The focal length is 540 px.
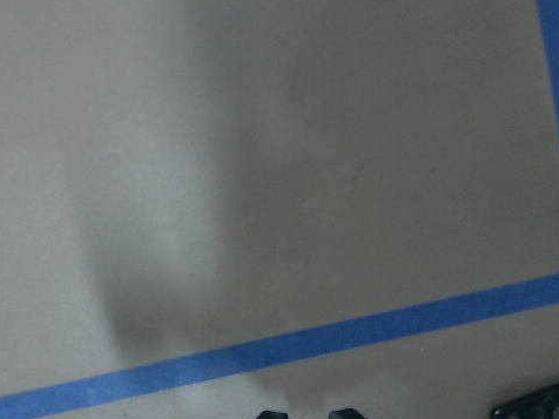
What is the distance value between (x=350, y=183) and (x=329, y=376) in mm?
63

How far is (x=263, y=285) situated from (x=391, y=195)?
0.160 feet

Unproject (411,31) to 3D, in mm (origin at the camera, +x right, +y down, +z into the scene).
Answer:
(39, -53, 165)

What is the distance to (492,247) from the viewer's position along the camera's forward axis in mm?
173

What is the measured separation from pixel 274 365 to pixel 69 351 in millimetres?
66

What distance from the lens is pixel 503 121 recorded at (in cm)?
16.9

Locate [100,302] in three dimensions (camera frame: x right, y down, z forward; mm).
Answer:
(-57, 29, 169)

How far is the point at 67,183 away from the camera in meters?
0.165

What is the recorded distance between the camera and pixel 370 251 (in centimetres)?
17.1

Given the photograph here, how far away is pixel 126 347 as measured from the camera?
0.171 m

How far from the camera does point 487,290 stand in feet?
0.571

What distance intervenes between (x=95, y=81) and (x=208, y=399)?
0.346ft

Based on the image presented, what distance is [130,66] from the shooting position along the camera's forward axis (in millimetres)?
163

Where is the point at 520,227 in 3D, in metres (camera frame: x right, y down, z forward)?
(0.076, 0.006, 0.173)

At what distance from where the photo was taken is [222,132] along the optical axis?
0.166 m

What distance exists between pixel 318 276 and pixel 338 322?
1.6 centimetres

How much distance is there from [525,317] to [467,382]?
28 millimetres

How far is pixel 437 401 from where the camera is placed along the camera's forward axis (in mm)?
177
